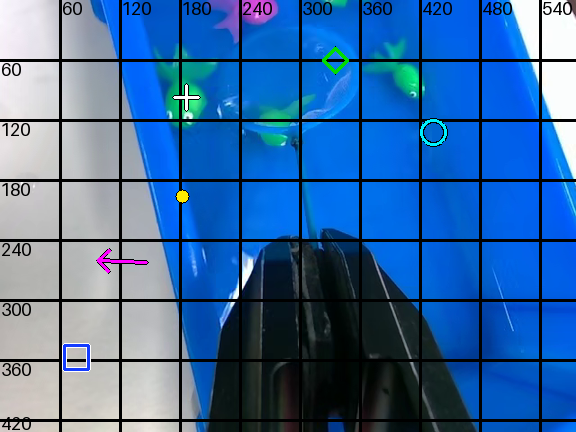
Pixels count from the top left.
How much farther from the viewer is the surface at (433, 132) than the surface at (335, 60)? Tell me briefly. It's 3.6 cm farther away.
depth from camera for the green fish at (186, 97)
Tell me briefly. It's roughly 16.0 cm from the lens.
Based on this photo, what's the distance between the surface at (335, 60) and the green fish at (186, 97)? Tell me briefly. It's about 7.1 cm.
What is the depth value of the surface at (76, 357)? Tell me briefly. Its depth is about 13.9 cm.
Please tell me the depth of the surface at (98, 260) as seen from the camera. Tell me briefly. Depth: 14.6 cm.
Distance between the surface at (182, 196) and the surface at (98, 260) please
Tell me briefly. Looks like 6.5 cm.
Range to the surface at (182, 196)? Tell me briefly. About 10.8 cm.
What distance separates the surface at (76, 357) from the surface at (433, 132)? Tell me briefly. It's about 20.7 cm.
